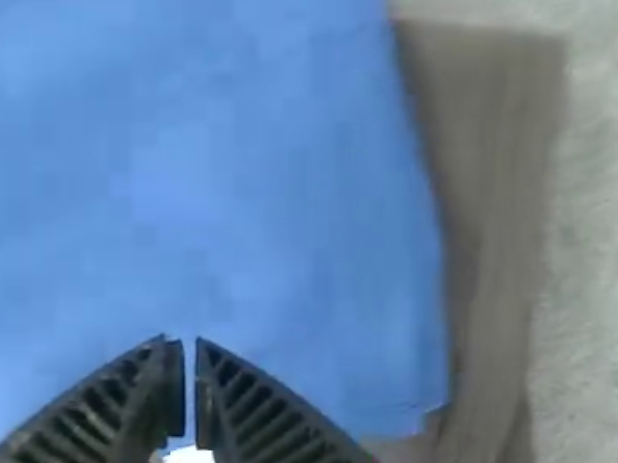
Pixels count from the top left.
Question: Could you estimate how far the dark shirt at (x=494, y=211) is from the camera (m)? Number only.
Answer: 0.203

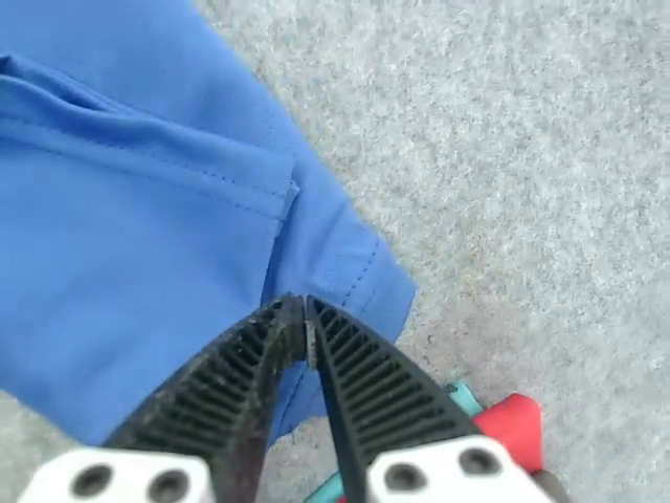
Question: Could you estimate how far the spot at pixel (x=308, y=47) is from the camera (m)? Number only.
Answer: 0.156

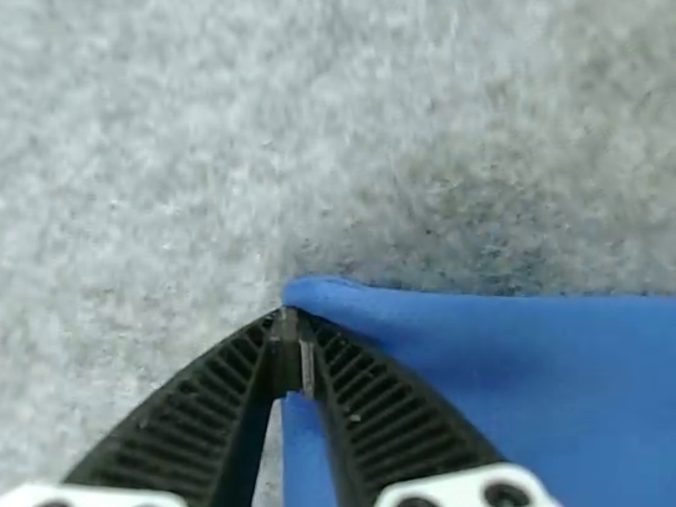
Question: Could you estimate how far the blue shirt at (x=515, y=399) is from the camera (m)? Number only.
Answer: 0.126

